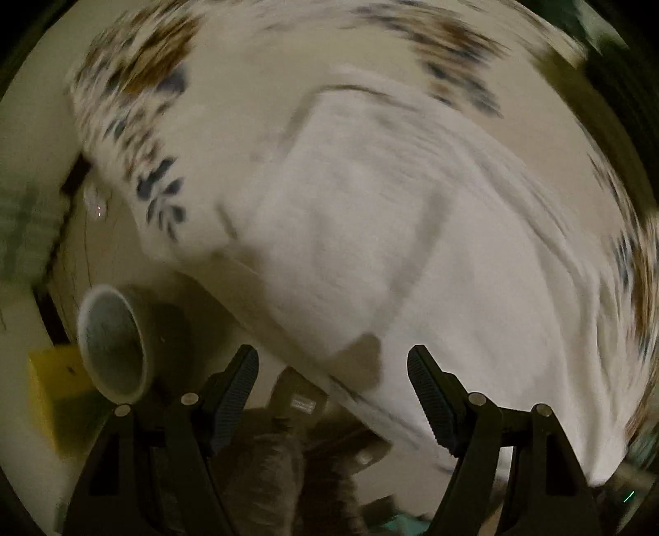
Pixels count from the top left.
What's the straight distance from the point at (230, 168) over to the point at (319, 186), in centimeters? 6.2 cm
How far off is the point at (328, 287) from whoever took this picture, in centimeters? 14.9 cm
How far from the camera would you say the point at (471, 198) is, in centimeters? 15.3 cm
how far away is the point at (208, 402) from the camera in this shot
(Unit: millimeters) 68 mm
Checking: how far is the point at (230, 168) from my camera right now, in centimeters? 14.8 cm
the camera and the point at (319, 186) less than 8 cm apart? no
